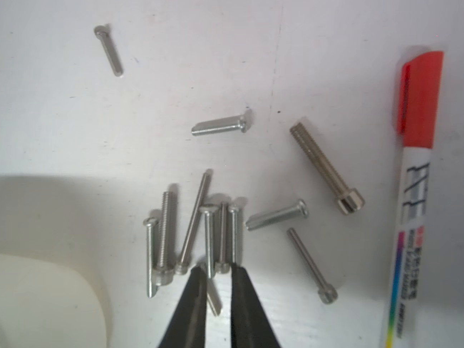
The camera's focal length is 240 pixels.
The gripper must shift which way to line up with the storage box seen at 17,294, left or right?
=> Left.
Work out how far the storage box seen at 17,294 is from the camera's viewpoint.
=> 0.115m.
by how far is the storage box seen at 17,294 above or below the gripper axis in the wrist cam image
=> Down by 0.024m.
